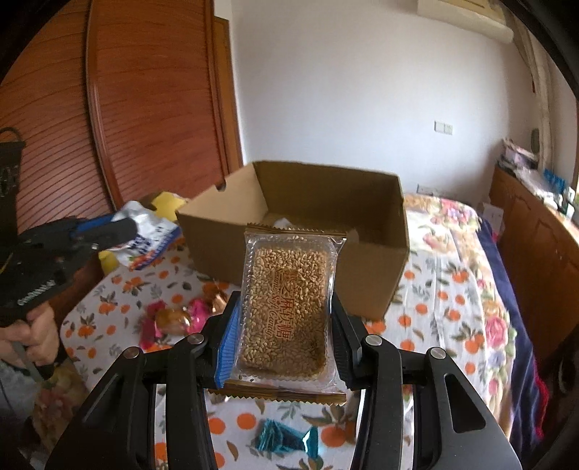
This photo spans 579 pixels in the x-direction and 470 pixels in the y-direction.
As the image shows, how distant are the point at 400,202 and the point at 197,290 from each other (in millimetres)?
334

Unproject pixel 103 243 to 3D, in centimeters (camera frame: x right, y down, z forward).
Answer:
(-12.9, 0.3, 12.1)

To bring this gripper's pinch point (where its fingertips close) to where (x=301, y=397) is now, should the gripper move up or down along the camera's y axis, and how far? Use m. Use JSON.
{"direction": "down", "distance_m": 0.038}

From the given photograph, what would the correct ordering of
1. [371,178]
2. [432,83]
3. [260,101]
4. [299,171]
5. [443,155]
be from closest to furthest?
[371,178]
[299,171]
[432,83]
[443,155]
[260,101]

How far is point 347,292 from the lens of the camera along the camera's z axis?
0.813 feet

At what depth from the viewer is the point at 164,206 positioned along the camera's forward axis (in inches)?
25.77

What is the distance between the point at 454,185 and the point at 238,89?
225.7 cm

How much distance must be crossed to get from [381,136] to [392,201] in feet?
5.340

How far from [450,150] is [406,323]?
190.0cm

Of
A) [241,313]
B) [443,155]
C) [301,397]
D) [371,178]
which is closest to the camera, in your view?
[301,397]

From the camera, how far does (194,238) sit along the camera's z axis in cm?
30.3

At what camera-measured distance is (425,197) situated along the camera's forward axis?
1.055 m

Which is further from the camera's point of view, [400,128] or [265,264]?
[400,128]

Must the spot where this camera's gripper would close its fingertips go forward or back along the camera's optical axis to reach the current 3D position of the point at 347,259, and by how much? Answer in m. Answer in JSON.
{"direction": "forward", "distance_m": 0.089}

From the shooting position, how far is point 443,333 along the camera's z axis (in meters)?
0.224

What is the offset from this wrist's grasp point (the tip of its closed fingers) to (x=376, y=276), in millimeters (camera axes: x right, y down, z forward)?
(95, 2, 88)

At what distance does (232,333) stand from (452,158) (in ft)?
6.930

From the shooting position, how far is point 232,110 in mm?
1889

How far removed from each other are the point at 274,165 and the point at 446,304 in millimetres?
407

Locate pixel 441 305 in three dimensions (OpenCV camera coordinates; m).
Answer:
(0.235, 0.099, 0.261)

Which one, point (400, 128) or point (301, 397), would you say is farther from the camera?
point (400, 128)

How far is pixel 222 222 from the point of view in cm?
25.6

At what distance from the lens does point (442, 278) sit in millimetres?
304

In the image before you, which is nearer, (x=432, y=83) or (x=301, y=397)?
(x=301, y=397)

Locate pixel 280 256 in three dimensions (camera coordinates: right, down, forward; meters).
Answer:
(-0.002, 0.010, 0.123)

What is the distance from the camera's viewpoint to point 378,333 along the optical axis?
0.807ft

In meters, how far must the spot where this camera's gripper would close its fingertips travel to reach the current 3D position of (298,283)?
0.023
